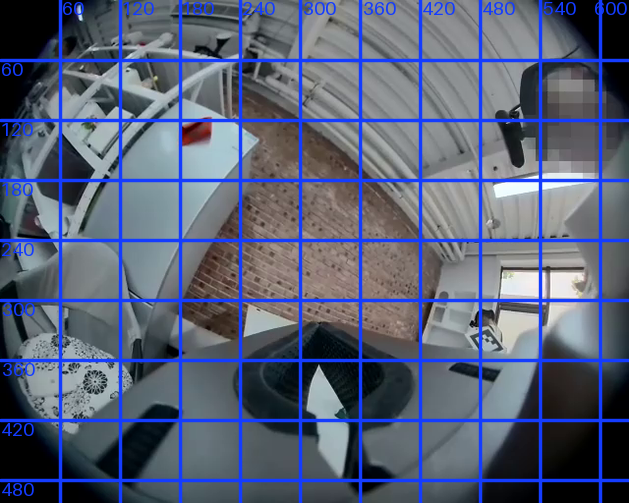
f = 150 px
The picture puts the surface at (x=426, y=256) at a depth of 7.4ft.
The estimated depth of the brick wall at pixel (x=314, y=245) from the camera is 4.5ft.
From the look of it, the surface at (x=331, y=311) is 4.7ft from the camera.
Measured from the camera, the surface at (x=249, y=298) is 3.7ft away.
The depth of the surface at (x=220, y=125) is 1.6ft.
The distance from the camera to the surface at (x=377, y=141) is 4.0ft.
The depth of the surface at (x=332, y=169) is 4.9ft.
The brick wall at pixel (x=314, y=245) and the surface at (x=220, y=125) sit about 3.6ft from each other.
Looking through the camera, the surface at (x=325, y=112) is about 3.7ft away.
